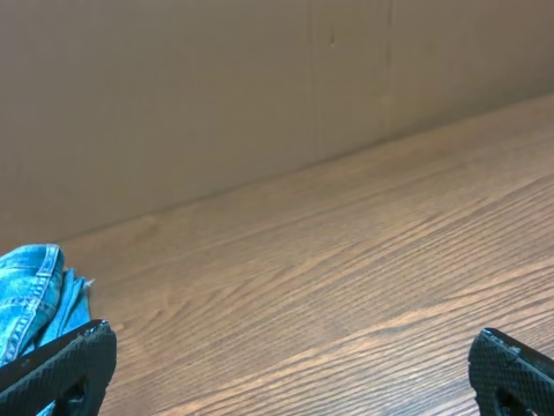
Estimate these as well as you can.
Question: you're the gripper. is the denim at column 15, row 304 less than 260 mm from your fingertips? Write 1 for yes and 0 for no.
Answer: 0

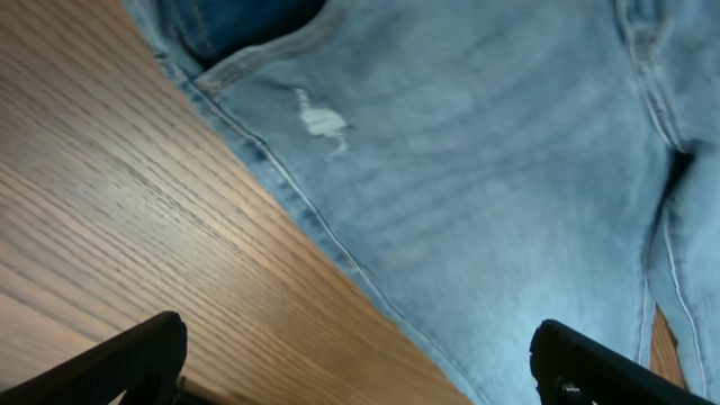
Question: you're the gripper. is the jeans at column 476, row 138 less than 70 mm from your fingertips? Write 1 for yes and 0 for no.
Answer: 0

